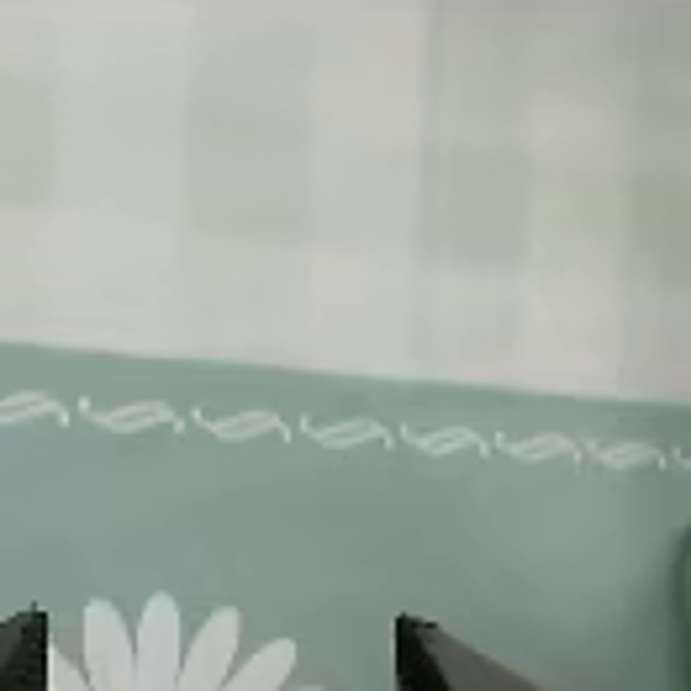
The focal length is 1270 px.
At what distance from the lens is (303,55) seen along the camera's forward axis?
1.310 ft

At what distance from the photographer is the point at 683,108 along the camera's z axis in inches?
17.97

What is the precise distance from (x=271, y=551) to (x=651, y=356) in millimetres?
152

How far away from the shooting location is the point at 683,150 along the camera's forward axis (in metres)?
0.46

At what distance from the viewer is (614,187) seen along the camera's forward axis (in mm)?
443

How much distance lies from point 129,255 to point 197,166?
3.5 centimetres

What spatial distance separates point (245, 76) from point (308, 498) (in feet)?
0.42

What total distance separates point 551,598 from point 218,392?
133 millimetres

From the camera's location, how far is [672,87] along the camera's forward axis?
1.494ft

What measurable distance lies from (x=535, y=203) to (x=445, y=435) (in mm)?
83

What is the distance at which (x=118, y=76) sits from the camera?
1.229ft

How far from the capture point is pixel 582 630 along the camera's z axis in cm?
42.4

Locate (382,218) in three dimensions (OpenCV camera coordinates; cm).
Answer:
(1.1, -4.0, 40.6)

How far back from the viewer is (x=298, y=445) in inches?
15.28

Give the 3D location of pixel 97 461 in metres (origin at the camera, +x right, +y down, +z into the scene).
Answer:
(-0.072, 0.033, 0.362)

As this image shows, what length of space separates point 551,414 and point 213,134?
0.471ft

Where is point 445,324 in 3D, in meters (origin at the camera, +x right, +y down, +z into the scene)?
(0.032, -0.007, 0.412)

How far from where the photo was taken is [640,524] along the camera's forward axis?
43.7cm
